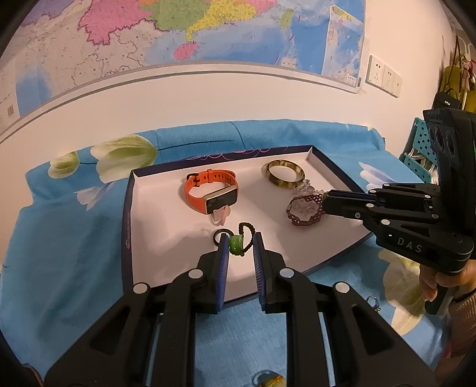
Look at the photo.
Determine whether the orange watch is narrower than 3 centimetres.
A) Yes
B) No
B) No
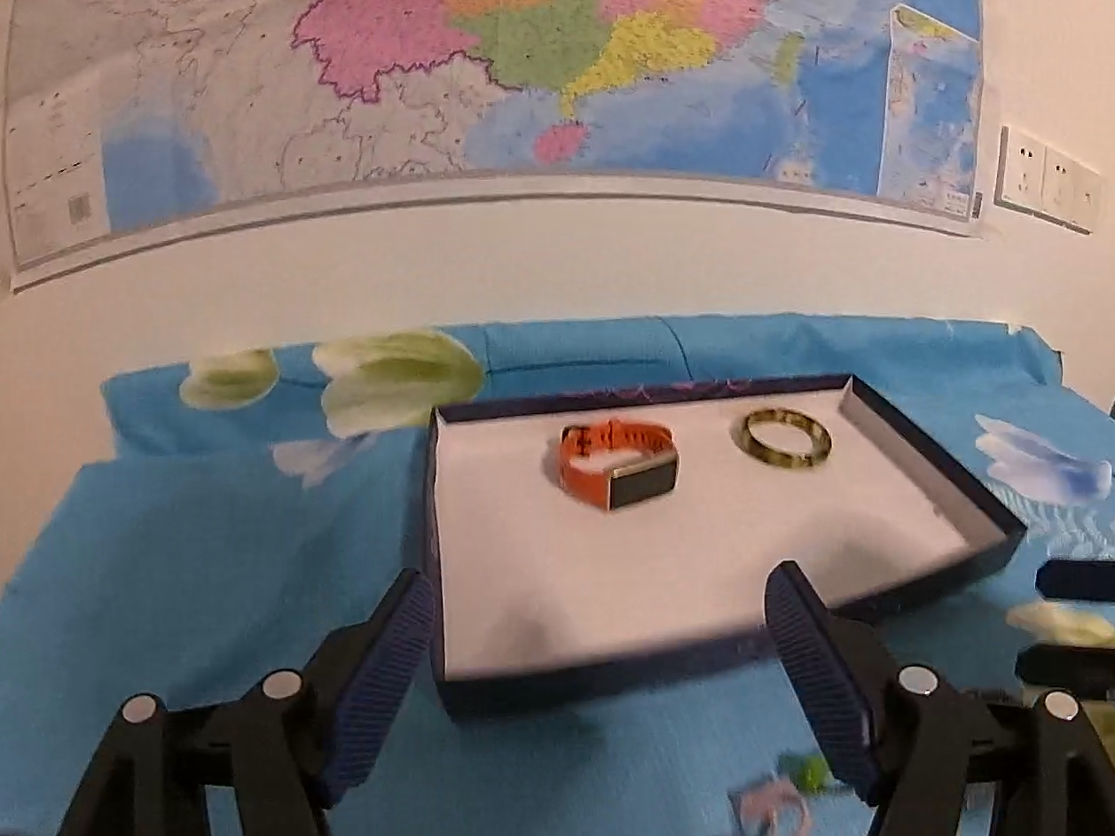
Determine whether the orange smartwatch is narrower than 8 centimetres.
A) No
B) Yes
B) Yes
